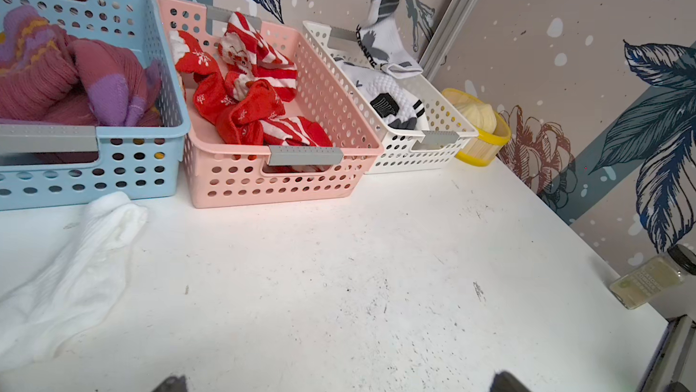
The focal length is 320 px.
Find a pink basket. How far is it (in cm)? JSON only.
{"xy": [230, 178], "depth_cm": 30.3}
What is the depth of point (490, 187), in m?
0.60
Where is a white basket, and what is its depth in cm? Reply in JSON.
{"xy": [417, 150], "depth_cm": 47.9}
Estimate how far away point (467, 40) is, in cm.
80.6
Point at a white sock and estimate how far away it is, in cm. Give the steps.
Location: (66, 300)
Edge pixels: (42, 271), (97, 324)
Size in pixels = √((97 - 42)² + (324 - 271)²) = 76 px
Actual size ≈ 5.4 cm
Distance = focal length · actual size / size in pixels = 320 · 5.4 / 76 = 22.7 cm
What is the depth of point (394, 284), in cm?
35.6
